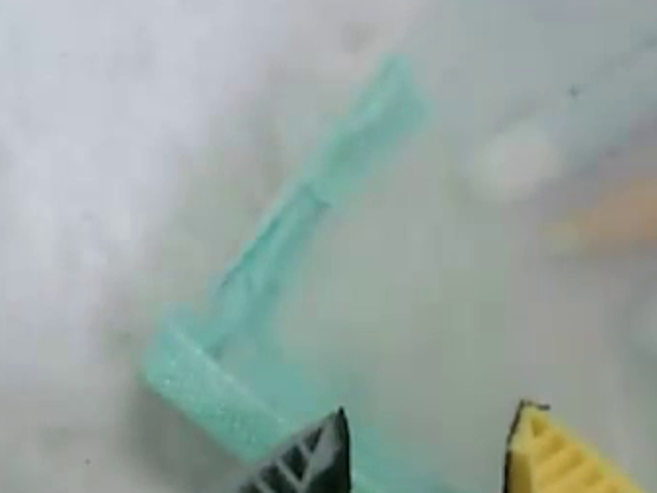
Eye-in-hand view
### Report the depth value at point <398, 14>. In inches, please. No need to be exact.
6

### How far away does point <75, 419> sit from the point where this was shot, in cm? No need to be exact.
16

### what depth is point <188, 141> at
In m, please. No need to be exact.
0.16

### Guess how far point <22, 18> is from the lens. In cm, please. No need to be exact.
17

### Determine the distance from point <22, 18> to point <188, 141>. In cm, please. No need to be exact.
4

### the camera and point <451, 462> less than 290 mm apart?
yes

